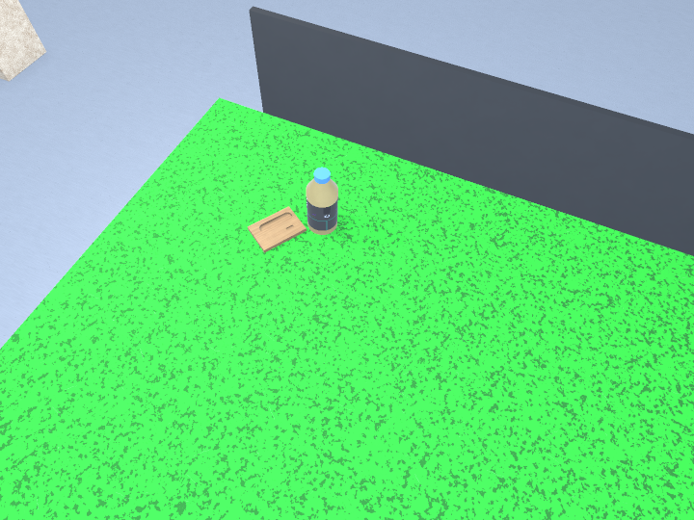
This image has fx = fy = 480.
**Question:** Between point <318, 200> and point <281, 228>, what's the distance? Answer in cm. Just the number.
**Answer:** 12.7

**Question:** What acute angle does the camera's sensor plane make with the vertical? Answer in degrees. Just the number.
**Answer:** 58

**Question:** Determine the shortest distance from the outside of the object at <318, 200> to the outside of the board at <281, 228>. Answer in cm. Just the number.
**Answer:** 0.8

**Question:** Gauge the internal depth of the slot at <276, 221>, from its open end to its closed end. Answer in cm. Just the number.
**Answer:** 0.6

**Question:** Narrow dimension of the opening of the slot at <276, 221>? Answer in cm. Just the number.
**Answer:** 2.2

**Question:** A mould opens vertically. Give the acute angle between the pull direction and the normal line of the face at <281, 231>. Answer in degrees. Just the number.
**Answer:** 1

